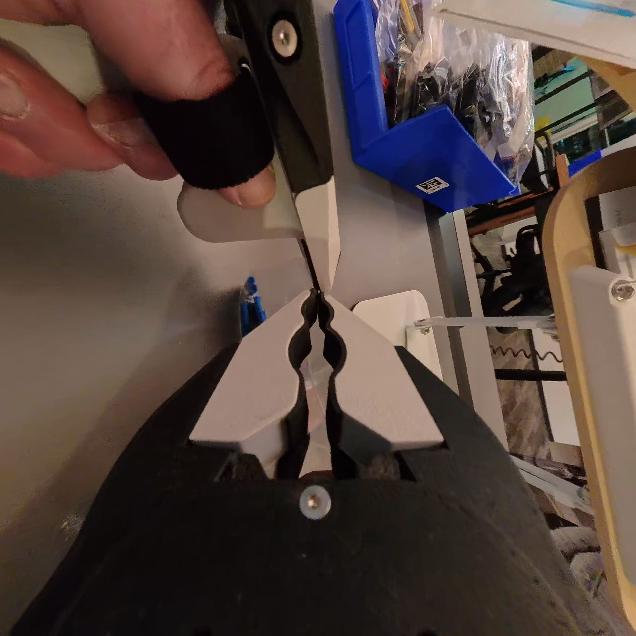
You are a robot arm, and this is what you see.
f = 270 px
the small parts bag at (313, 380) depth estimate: 22.2 cm
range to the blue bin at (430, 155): 28.7 cm
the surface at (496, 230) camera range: 323.0 cm
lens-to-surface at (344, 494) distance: 5.1 cm
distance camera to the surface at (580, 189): 16.0 cm
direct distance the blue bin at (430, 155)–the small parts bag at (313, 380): 26.8 cm
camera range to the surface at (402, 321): 32.2 cm
